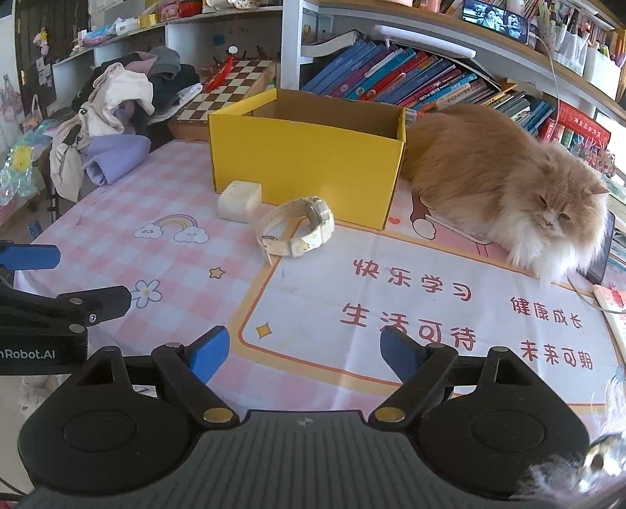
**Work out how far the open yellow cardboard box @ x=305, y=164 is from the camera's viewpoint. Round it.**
Approximately 13 inches.

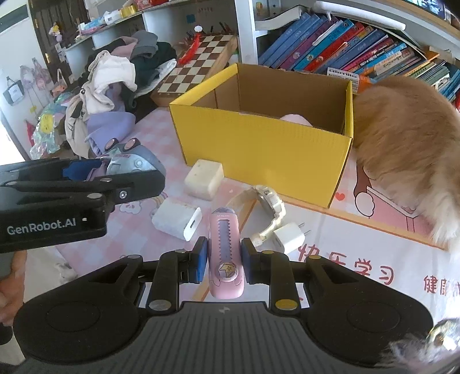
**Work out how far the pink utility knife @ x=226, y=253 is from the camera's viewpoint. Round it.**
Approximately 5 inches.

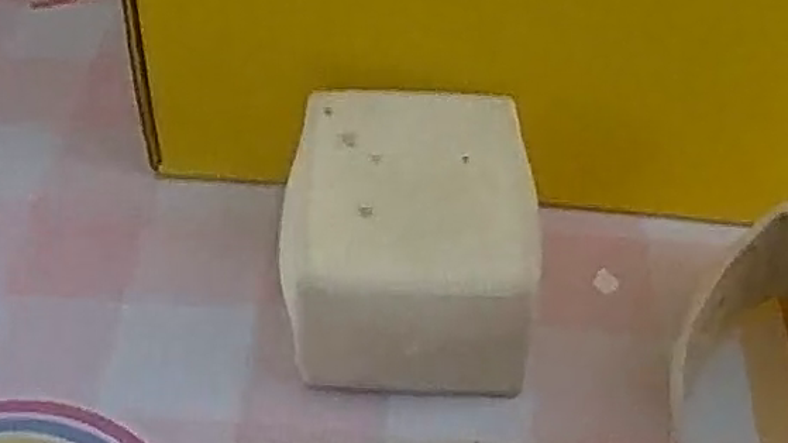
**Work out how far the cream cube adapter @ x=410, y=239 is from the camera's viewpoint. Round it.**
Approximately 7 inches.

